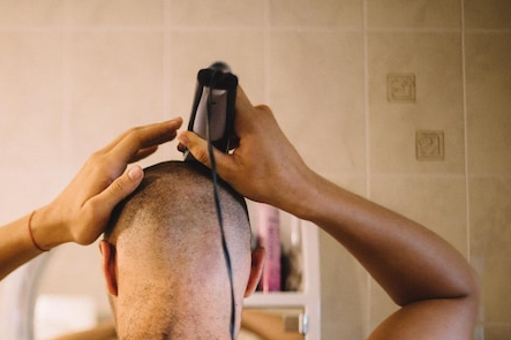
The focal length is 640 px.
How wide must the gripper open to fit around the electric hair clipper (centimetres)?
About 4.7 centimetres.

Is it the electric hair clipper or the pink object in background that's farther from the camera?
The pink object in background.

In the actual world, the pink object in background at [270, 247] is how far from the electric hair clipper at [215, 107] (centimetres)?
About 49.4 centimetres.

